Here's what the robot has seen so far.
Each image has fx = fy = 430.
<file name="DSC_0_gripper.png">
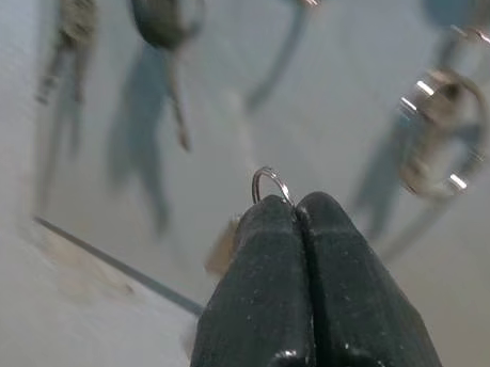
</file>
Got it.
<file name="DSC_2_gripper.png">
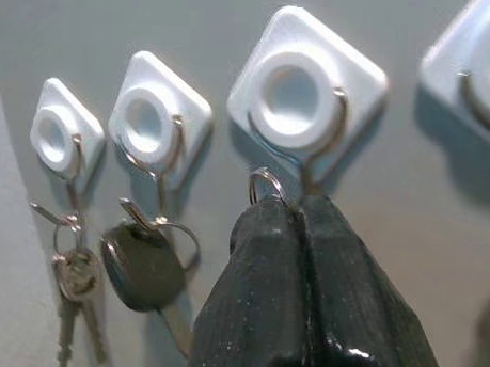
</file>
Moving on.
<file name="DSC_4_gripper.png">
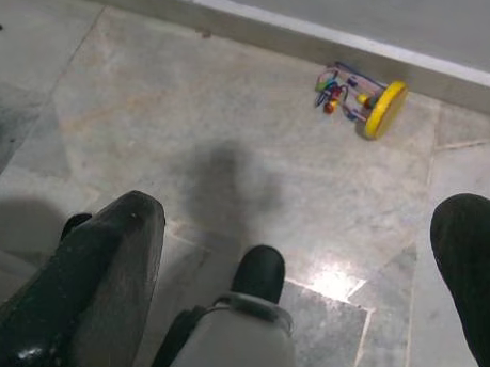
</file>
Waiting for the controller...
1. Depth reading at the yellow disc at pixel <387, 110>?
~56.2 centimeters
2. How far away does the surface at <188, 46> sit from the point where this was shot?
~69.0 centimeters
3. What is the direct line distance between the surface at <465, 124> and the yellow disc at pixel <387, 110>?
~15.4 centimeters
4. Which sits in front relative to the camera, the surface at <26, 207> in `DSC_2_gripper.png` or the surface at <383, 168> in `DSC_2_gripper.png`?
The surface at <383, 168> in `DSC_2_gripper.png`
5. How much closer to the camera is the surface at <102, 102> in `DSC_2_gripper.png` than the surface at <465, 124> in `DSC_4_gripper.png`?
44.8 centimeters
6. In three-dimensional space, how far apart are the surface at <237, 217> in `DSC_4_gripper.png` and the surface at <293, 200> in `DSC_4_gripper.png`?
~8.6 centimeters
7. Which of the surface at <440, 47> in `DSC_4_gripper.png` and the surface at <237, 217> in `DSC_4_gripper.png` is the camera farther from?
The surface at <237, 217> in `DSC_4_gripper.png`
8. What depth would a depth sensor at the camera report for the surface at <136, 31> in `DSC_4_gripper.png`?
~70.5 centimeters
